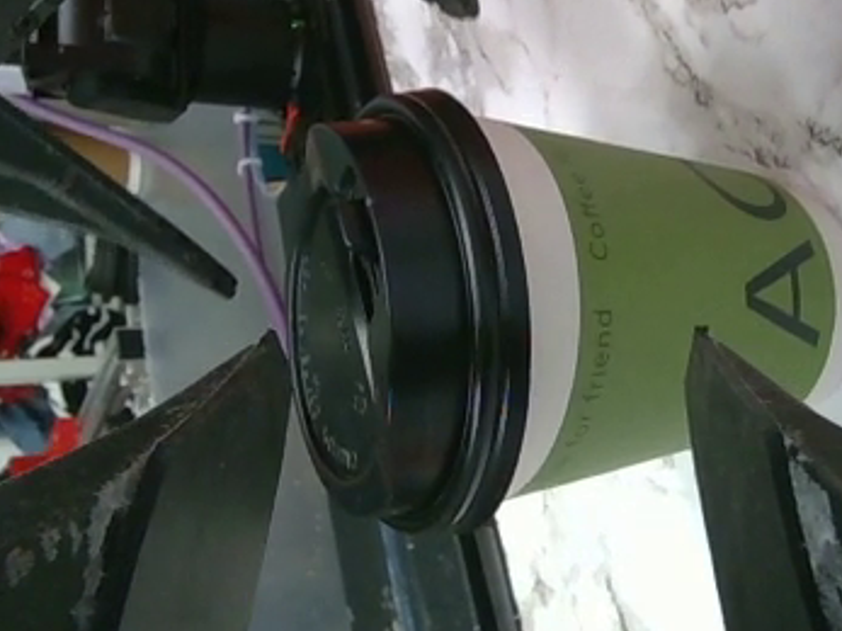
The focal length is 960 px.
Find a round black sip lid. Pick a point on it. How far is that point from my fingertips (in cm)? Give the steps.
Where the fingertips would meet: pixel (486, 364), depth ≈ 14.9 cm
Round black sip lid: pixel (408, 294), depth ≈ 15.9 cm
Ahead = object depth - fingertip depth = 15.9 - 14.9 = 1.0 cm
Right of the fingertips ≈ -1.3 cm
Down from the fingertips ≈ -1.0 cm
Distance = √(ahead² + right² + down²) = √(1.0² + (-1.3)² + (-1.0)²) = 1.9 cm
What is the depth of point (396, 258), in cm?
16.0
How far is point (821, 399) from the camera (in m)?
0.242
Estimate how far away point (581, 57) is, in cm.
32.9
